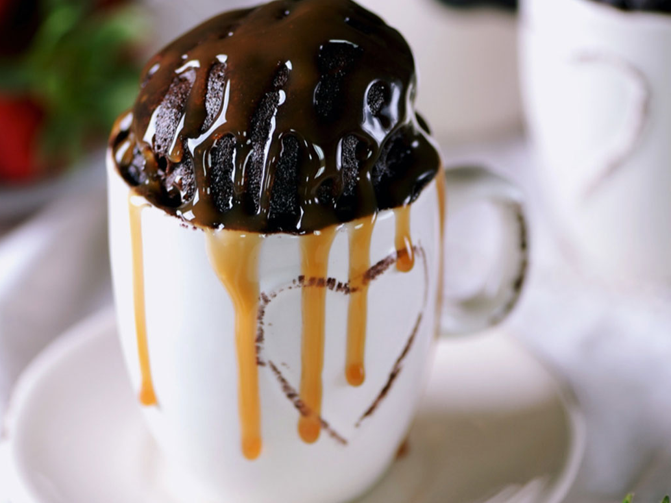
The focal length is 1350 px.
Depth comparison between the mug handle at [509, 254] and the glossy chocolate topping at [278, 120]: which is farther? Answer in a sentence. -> Of the pair the mug handle at [509, 254] and the glossy chocolate topping at [278, 120], the one farther out is the mug handle.
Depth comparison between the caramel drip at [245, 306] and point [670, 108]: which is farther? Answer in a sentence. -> Of the pair the caramel drip at [245, 306] and point [670, 108], the one farther out is point [670, 108].
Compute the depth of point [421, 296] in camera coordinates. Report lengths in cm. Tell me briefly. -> The distance from the camera to point [421, 296] is 31.2 cm.
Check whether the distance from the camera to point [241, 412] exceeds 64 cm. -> no
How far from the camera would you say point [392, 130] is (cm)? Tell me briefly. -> Point [392, 130] has a depth from the camera of 29.6 cm.
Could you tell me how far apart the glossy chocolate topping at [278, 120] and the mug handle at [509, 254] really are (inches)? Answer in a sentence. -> The actual distance between the glossy chocolate topping at [278, 120] and the mug handle at [509, 254] is close to 3.4 in.
